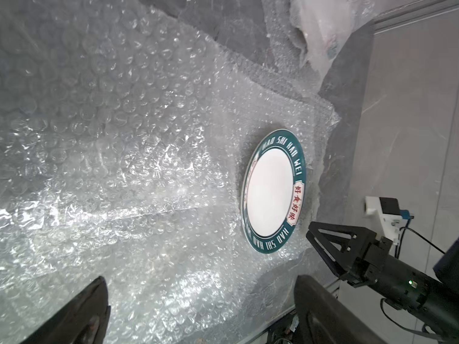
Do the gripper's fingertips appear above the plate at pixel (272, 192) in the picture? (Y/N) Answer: N.
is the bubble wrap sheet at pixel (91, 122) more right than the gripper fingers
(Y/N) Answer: N.
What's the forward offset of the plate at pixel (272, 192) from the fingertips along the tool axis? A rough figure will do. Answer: 22 centimeters.
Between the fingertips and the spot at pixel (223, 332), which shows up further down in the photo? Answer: The spot at pixel (223, 332).
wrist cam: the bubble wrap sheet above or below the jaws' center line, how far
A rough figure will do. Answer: 5 centimeters up.
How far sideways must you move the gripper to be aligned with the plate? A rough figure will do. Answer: 11 centimeters to the right.
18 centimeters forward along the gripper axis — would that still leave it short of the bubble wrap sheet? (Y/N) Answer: N.
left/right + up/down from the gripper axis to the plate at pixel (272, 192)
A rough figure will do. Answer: 11 centimeters to the right / 8 centimeters down.
